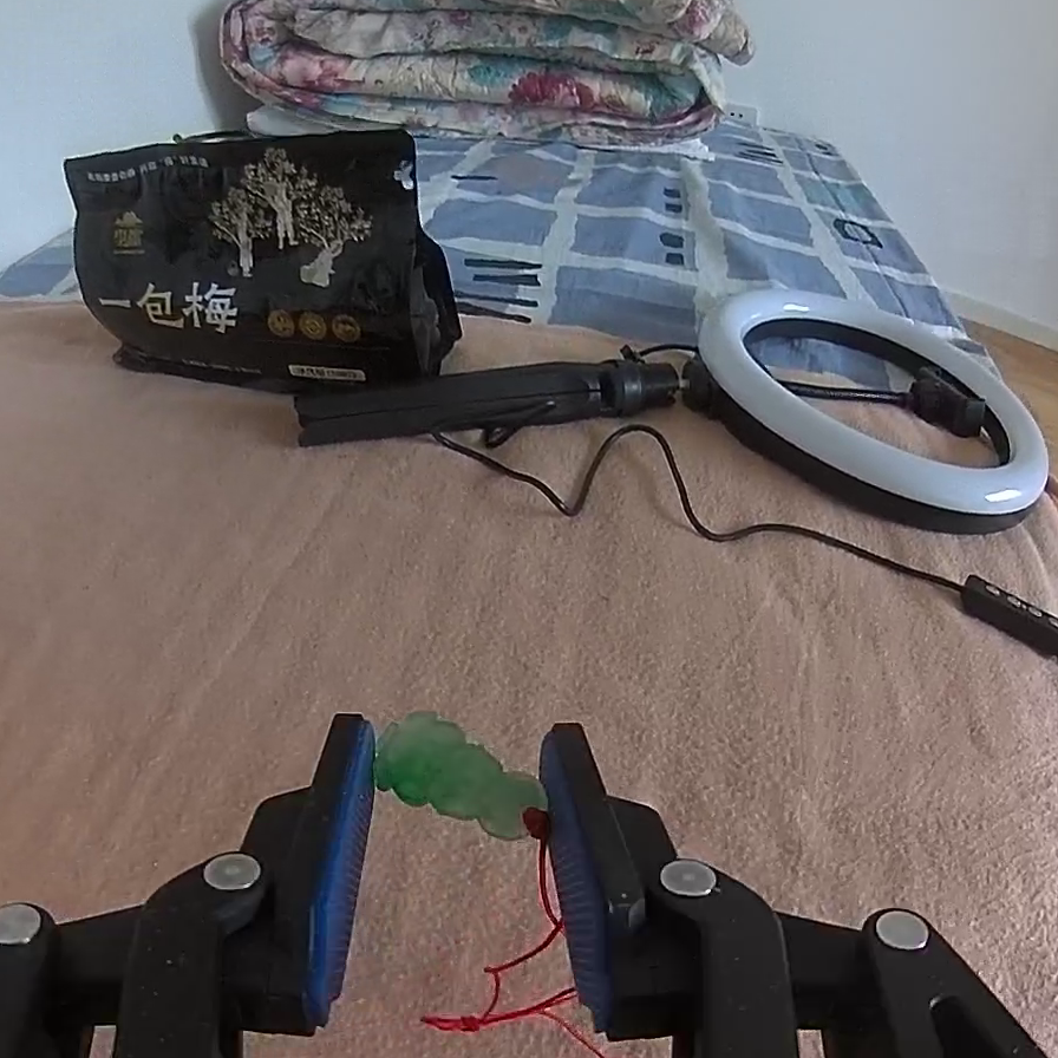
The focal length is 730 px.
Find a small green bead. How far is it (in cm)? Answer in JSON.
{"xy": [431, 763], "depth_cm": 12.3}
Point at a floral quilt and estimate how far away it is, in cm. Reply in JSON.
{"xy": [490, 33], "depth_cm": 80.9}
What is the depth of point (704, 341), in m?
0.420
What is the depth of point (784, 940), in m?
0.067
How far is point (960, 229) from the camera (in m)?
1.139
